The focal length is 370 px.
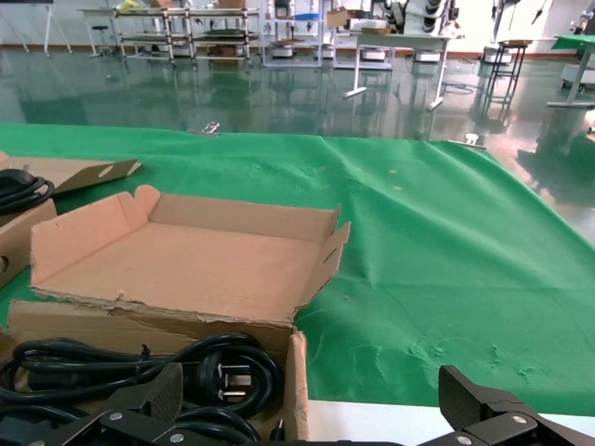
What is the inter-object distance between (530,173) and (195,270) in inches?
99.12

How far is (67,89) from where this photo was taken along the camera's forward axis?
13.186 ft

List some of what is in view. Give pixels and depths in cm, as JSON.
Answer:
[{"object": "pronged plug", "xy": [217, 372], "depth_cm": 24.7}]

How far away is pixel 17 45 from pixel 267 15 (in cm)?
368.7

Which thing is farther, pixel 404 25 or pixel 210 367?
pixel 404 25

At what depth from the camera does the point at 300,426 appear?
19.6cm

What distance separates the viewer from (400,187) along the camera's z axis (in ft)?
1.763

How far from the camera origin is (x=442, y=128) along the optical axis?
9.570ft

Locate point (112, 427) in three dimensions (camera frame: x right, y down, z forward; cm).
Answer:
(-4.9, 5.4, 9.5)

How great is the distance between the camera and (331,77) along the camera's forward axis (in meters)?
4.188

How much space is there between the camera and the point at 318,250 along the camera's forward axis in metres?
0.401

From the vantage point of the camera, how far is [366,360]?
0.287m

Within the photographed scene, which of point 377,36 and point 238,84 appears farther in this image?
point 238,84

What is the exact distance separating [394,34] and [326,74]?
5.389 feet

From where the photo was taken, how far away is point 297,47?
4829 mm

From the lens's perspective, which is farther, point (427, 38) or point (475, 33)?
point (475, 33)

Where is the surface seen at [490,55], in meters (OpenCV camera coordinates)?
(2.319, -2.061, 4.377)

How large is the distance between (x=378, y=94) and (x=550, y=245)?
11.704 ft
